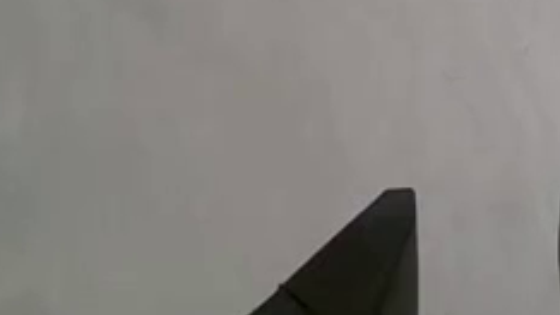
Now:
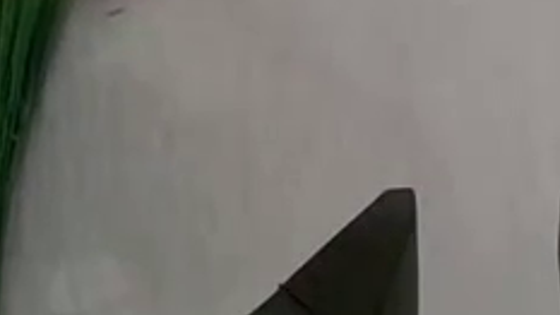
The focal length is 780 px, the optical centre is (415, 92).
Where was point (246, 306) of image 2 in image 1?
[118, 248]
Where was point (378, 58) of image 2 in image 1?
out of view
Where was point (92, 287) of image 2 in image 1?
out of view
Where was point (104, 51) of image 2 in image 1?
out of view
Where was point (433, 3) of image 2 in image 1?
out of view
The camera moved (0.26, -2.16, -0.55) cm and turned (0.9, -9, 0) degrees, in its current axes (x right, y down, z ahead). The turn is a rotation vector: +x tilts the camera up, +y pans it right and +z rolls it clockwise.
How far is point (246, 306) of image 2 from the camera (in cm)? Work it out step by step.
Same point in image 1: (118, 248)
Lens distortion: small
Corrected for the turn = (118, 248) rotated by (-0.9, 9, 0) degrees = (251, 253)
Shift in y = 253 - 306 = -53 px
Pixels from centre = 253 - 92 = 161 px
Depth = (focal length × move down - pixels from centre × move ahead) / shift = (780 × (-2.16) - 161 × (-0.55)) / (-53) = (-1684.8 - (-88.55)) / (-53) = -1596.25 / (-53) = 30.1 cm
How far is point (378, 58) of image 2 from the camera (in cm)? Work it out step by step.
Same point in image 1: out of view, so can't triangulate
Depth ≈ 31.8 cm
